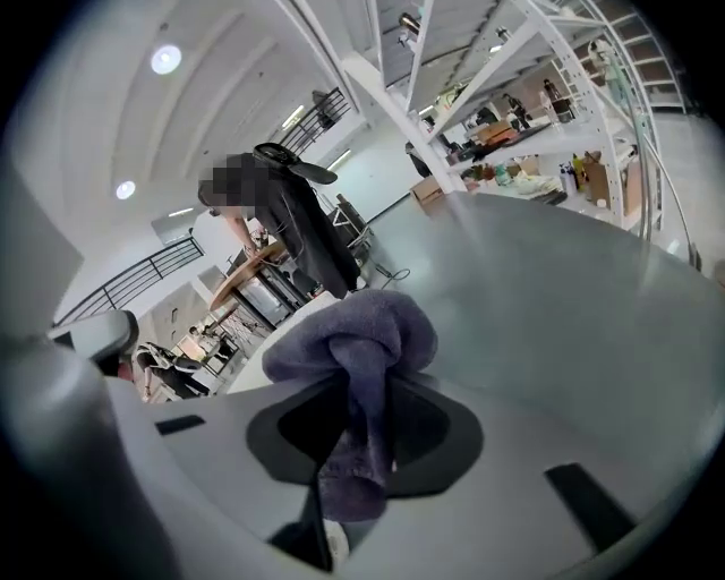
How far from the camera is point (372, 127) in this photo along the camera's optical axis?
4052mm

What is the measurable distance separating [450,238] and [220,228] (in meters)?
5.014

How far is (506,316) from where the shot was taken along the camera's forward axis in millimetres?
422

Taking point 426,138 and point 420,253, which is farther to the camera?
point 426,138

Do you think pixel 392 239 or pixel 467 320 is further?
pixel 392 239

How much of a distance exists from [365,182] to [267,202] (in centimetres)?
488.3

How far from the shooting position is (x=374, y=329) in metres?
0.097

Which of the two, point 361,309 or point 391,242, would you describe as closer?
point 361,309

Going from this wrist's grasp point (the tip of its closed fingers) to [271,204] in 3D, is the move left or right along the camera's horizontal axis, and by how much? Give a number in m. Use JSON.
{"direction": "left", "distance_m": 0.538}

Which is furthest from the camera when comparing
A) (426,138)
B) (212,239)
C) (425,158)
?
(212,239)

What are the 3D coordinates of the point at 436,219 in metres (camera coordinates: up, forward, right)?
(0.625, 1.516, 0.698)

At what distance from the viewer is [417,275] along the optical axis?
0.968m

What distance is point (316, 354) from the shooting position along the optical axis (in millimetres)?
101

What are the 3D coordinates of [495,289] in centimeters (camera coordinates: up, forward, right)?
(-1.9, 52.3, 46.9)

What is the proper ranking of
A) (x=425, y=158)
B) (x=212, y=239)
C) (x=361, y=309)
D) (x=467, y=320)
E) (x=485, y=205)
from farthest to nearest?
(x=212, y=239) > (x=425, y=158) > (x=485, y=205) > (x=467, y=320) > (x=361, y=309)

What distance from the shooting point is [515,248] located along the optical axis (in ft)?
1.873

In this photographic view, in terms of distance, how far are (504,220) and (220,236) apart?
539.1 centimetres

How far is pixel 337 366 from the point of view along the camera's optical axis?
100 millimetres

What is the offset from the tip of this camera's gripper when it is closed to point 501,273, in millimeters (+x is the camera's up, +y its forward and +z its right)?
(93, 443, 529)

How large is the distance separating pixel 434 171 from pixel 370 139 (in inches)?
150.51

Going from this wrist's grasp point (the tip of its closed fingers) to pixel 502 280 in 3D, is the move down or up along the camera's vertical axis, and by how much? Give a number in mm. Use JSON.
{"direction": "up", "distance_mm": 67}

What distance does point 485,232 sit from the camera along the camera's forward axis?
80.9 centimetres

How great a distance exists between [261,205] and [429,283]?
3.470 ft

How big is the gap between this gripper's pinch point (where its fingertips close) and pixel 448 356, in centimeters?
48.5

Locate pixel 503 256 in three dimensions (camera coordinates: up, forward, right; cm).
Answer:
(11.6, 59.8, 58.5)

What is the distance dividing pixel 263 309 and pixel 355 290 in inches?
77.55

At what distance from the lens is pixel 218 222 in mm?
3432
